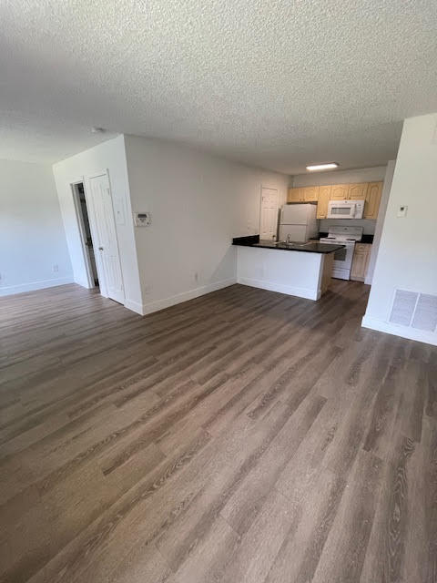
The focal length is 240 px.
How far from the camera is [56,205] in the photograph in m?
5.16

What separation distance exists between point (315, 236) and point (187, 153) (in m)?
4.05

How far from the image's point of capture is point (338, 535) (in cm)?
117

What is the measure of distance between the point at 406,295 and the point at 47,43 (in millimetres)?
4051

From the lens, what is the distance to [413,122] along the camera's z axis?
8.51 feet

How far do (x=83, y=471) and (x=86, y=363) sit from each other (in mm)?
1299

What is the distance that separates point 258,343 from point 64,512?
2169 millimetres

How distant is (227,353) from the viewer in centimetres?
270

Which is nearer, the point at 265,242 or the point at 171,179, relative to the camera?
the point at 171,179

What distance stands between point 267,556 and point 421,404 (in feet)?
5.81

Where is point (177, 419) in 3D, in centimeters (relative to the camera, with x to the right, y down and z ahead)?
(-32, 100, 185)

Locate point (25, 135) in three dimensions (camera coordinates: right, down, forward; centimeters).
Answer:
(-254, -206, 312)

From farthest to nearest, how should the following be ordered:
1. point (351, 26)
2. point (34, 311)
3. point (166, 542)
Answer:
point (34, 311) > point (351, 26) > point (166, 542)

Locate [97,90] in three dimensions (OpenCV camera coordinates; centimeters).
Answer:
(-104, -172, 203)

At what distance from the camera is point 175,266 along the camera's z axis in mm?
4090

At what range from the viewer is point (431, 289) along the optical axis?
277 cm

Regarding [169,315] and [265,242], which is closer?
[169,315]

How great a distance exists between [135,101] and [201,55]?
93cm

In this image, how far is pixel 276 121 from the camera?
2.74m

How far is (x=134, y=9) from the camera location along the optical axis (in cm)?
127

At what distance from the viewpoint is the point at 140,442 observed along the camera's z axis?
1667 mm

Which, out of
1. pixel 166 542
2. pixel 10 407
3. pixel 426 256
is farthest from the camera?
pixel 426 256

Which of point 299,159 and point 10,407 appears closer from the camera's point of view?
point 10,407
